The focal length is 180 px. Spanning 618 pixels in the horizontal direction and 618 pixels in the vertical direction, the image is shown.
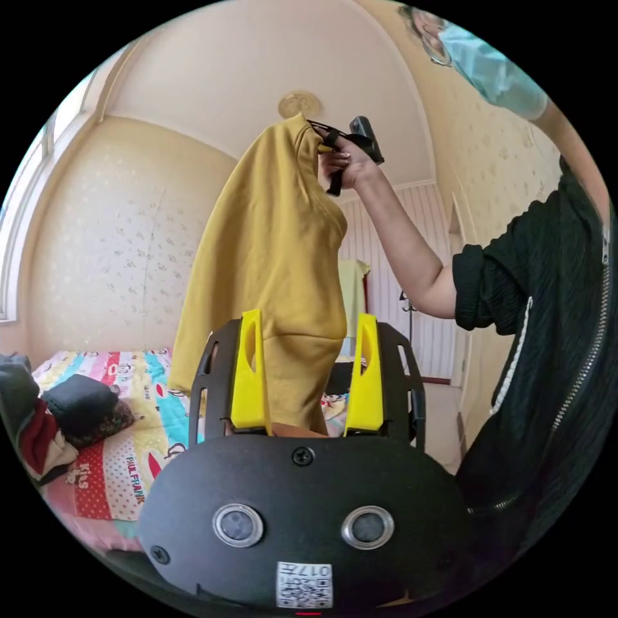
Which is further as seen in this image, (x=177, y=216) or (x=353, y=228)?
(x=353, y=228)

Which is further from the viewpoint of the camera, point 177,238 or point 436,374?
point 436,374

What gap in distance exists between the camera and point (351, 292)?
2.67m

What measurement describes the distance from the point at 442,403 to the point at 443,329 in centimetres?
113.1

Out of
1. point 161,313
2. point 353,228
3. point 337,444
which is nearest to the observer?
point 337,444

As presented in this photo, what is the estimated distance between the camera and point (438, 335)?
7.974 feet

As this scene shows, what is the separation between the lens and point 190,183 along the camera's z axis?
1568 millimetres

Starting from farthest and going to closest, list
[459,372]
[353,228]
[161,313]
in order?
[353,228], [459,372], [161,313]

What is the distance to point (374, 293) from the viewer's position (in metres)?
2.94

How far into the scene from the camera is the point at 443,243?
232.3cm

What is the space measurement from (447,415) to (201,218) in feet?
12.26

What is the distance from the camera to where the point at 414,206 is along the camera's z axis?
2511 millimetres

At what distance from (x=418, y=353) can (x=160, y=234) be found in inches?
148.60

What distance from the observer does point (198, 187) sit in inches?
65.05

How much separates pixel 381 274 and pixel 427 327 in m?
1.14

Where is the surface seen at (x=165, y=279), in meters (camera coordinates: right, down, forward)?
(-1.496, -0.371, 1.495)

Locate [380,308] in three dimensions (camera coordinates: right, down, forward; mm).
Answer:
(1141, -110, 2890)

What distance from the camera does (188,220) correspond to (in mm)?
1630

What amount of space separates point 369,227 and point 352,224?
0.33 metres

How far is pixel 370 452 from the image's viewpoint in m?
0.05

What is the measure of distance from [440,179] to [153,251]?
12.744 feet

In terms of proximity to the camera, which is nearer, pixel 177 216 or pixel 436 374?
pixel 177 216

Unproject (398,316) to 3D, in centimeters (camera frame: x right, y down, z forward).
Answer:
(140.4, 1.7, 272.8)
